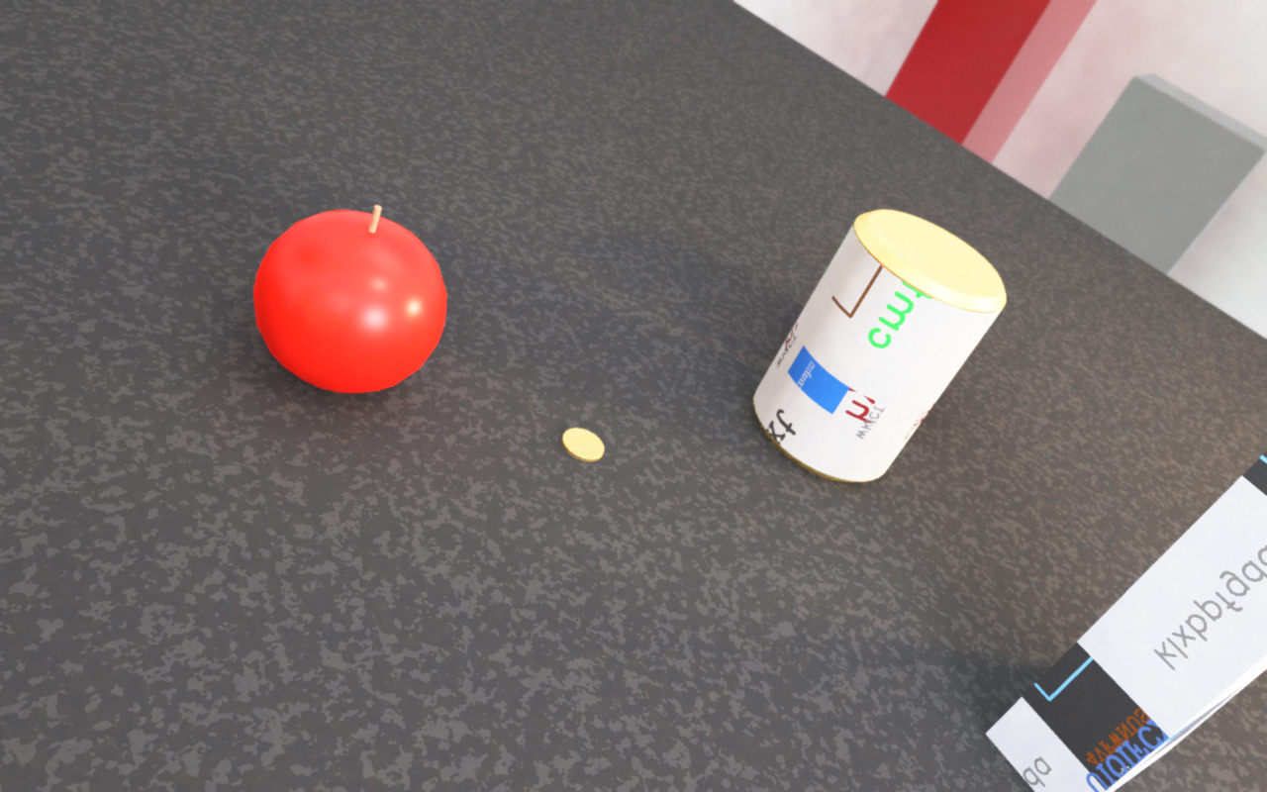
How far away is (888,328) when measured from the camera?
1.415 feet

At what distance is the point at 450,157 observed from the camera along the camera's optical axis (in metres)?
0.59

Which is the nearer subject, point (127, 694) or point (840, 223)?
point (127, 694)

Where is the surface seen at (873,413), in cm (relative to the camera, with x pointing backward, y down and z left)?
(-45.4, 0.8, -10.7)

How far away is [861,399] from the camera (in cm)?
45.0

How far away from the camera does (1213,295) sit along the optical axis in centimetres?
304.1

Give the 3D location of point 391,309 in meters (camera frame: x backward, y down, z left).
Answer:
(-0.363, -0.031, 0.086)

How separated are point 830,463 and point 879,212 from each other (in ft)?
0.38

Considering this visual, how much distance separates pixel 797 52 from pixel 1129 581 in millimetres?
726

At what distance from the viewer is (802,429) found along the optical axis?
0.47 m

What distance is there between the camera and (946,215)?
0.85m

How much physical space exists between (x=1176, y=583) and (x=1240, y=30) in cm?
338.7

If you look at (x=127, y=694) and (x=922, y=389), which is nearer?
(x=127, y=694)

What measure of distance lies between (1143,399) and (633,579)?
48.4 cm

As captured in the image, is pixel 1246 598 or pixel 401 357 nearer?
pixel 1246 598

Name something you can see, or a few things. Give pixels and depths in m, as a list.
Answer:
- coin [582, 445]: 0.427 m

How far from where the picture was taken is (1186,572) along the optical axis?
32.6 cm

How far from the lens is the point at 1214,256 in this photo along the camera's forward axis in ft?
10.01
